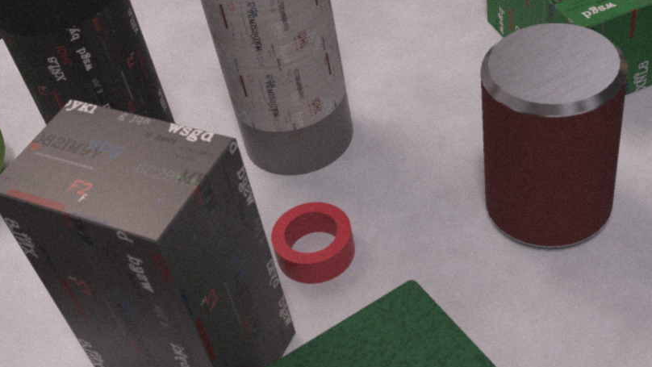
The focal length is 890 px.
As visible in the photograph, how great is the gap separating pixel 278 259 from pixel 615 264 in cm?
19.2

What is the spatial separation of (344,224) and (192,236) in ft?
0.534

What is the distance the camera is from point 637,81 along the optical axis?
1.938 ft

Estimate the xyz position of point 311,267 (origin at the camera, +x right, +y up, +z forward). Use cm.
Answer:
(-0.8, -4.8, 51.5)

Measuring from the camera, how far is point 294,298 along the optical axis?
521mm

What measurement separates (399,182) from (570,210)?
0.120 meters

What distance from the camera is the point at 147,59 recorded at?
54.0 centimetres

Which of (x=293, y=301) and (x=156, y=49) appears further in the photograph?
(x=156, y=49)

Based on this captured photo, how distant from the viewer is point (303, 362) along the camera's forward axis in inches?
17.68

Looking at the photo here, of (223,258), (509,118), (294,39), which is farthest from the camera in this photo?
(294,39)

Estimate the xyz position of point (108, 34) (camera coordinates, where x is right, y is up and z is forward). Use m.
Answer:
(-0.122, 0.084, 0.499)

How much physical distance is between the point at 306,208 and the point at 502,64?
0.150 meters

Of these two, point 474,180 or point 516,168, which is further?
point 474,180

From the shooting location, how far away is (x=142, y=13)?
2.480 feet

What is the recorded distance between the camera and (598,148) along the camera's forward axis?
0.463 metres

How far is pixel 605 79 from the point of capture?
1.469ft

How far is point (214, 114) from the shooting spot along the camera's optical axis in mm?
648
